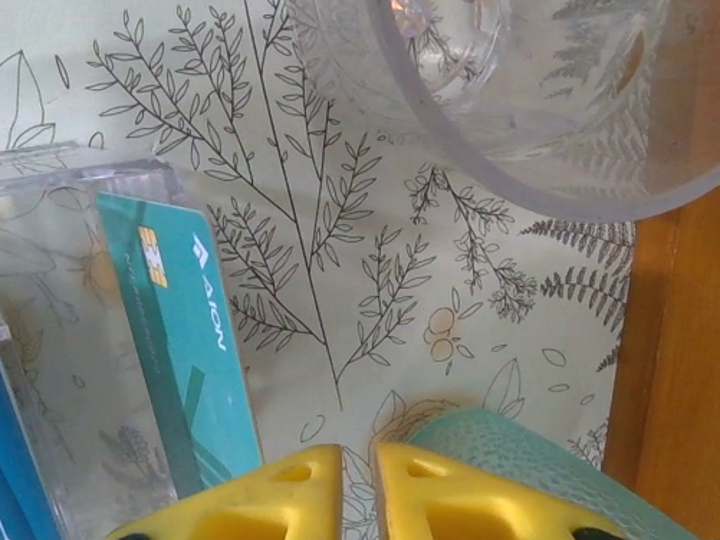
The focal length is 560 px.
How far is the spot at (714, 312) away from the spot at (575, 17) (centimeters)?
About 12.2 centimeters apart.
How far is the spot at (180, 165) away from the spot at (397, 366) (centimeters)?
About 9.3 centimeters apart.
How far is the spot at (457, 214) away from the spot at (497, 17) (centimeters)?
About 5.9 centimeters apart.
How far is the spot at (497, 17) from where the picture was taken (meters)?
The spot at (497, 17) sits about 0.160 meters away.
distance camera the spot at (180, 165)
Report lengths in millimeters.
I'd say 148 millimeters.
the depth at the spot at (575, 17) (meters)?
0.148 meters or so.
